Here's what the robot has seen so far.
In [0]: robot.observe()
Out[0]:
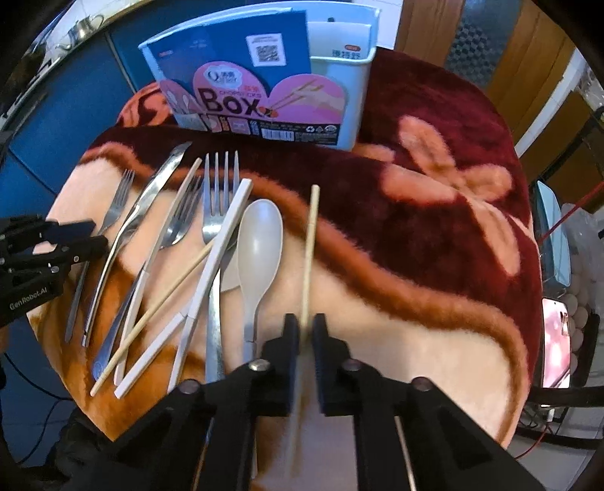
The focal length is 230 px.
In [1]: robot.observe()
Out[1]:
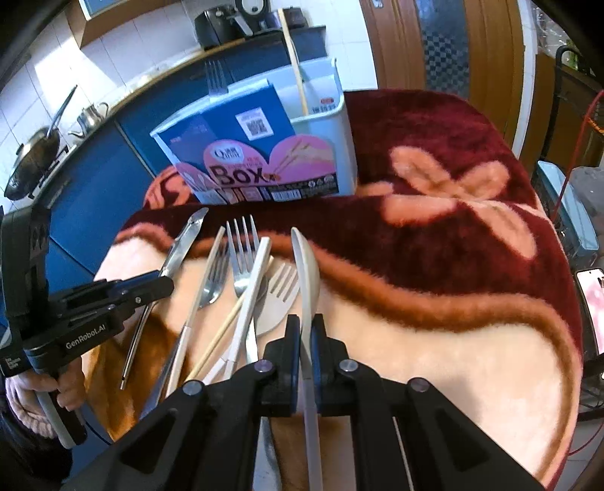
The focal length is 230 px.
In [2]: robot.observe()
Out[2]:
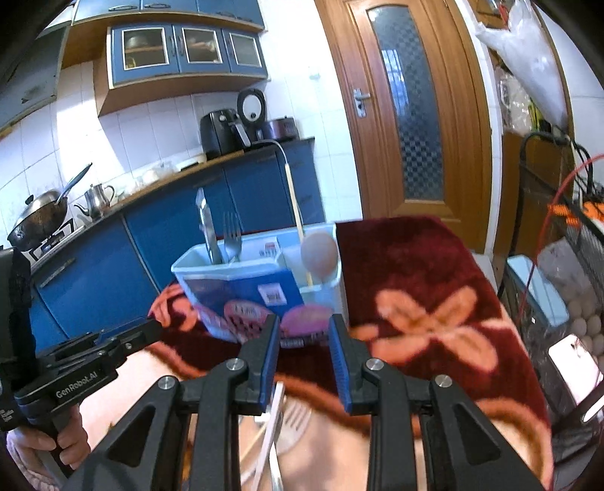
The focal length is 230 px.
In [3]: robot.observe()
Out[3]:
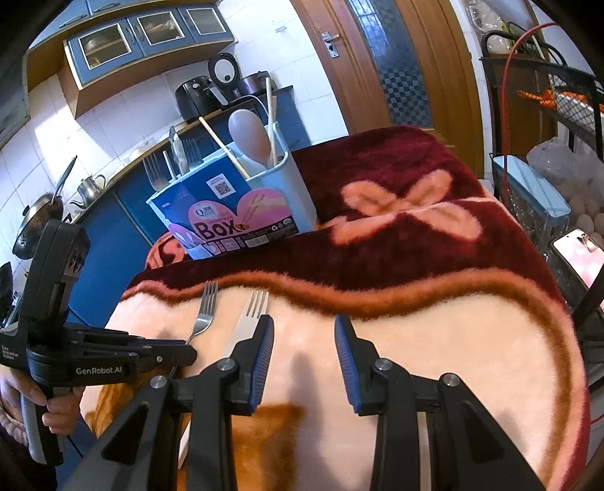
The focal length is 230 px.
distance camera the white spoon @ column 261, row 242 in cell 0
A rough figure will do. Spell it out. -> thirteen centimetres
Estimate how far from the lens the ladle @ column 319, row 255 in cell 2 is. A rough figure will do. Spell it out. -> seventeen centimetres
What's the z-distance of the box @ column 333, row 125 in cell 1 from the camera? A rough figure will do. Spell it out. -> fifteen centimetres
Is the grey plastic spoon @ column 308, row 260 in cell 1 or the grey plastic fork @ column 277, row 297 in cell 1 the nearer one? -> the grey plastic spoon
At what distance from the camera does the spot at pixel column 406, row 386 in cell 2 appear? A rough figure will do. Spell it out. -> seven centimetres
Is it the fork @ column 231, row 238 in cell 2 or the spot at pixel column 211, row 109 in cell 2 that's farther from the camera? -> the spot at pixel column 211, row 109 in cell 2
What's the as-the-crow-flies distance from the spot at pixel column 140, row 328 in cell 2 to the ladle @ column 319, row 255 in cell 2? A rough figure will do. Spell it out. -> fifteen centimetres
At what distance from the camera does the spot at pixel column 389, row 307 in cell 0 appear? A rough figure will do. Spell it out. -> twelve centimetres
